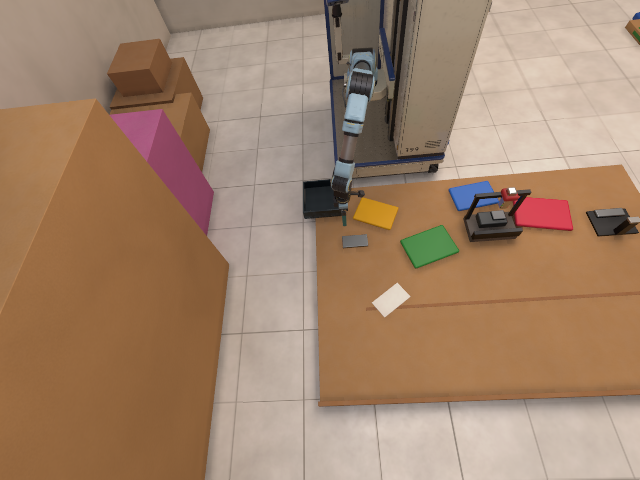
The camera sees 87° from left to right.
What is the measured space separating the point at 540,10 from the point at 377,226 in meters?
2.364

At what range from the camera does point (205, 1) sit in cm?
279.2

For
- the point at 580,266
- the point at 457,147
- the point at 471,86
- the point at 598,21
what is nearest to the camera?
the point at 580,266

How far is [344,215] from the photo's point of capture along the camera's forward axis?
147.3 cm

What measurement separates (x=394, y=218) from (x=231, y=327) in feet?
3.246

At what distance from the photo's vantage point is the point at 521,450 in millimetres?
1283

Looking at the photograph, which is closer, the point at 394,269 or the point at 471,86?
the point at 394,269

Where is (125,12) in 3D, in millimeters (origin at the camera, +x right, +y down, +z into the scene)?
(-1358, -1589, 2352)

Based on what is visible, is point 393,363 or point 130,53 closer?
point 393,363

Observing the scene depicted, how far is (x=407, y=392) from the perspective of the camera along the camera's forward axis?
1375 millimetres

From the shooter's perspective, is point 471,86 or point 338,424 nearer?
point 338,424

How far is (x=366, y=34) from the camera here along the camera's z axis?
1962 millimetres

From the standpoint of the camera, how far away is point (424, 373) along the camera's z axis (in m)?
1.403

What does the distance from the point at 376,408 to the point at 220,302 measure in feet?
2.814

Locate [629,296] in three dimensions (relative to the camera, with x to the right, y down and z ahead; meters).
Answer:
(1.347, 0.246, 1.465)

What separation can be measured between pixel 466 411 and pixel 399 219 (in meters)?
0.918

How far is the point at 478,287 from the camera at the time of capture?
5.101 ft

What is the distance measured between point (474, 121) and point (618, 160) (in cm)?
78.9

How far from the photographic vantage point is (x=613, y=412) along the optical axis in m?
1.311

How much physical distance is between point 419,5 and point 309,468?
1.756m

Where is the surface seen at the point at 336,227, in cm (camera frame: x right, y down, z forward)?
(8.8, -6.6, 179.2)

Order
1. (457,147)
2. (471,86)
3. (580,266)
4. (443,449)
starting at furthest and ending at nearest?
(471,86) → (457,147) → (580,266) → (443,449)

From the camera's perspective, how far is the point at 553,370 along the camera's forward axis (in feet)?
4.457
